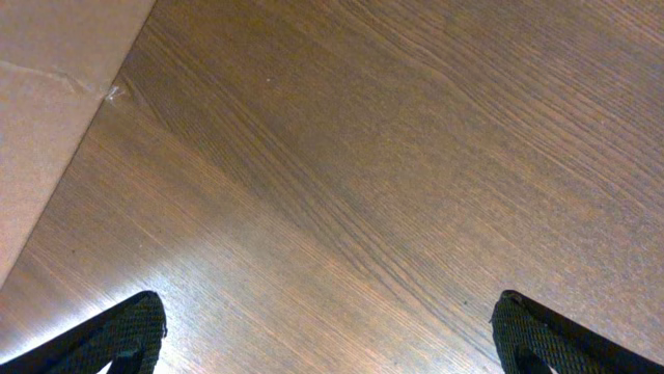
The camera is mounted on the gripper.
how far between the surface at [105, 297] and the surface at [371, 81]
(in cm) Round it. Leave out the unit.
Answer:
34
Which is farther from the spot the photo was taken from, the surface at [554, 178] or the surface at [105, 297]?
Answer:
surface at [105, 297]
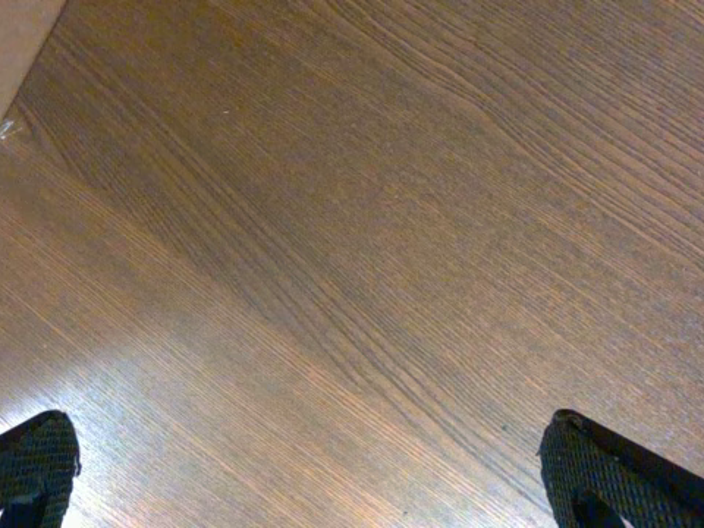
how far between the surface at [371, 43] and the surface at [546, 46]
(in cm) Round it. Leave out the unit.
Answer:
10
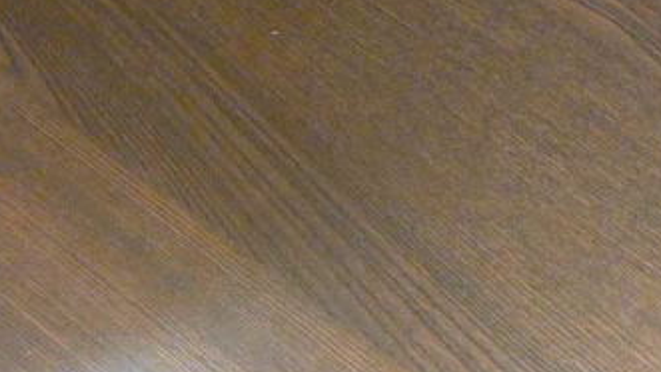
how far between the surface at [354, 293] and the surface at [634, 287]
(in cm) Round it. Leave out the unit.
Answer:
12
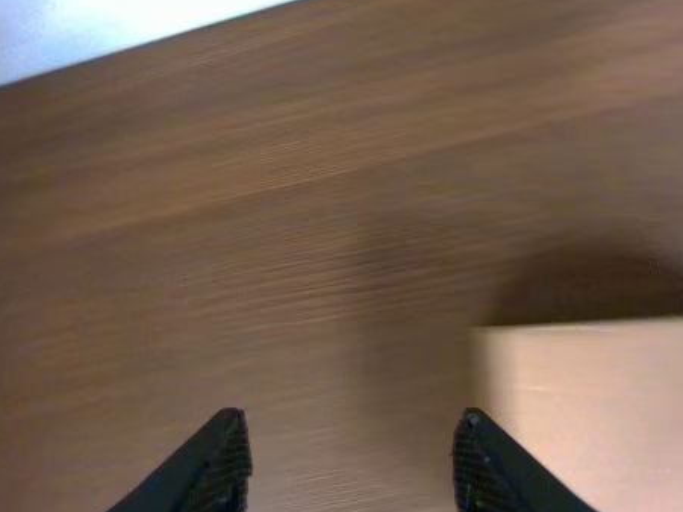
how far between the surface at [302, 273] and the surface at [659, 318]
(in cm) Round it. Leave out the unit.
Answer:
24
